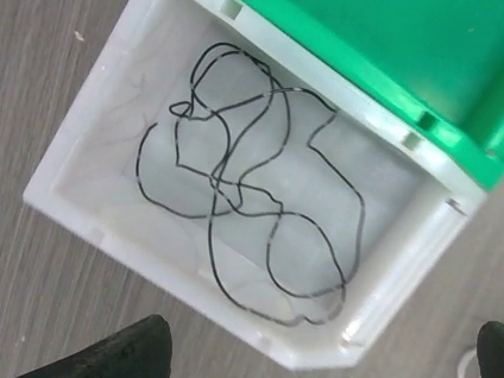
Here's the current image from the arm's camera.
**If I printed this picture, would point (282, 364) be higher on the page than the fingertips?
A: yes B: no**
B

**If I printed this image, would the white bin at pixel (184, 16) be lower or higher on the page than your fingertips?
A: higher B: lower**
A

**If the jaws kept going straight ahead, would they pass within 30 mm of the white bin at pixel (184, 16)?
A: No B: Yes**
A

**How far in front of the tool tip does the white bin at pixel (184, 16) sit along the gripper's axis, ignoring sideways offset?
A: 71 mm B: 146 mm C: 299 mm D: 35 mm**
B

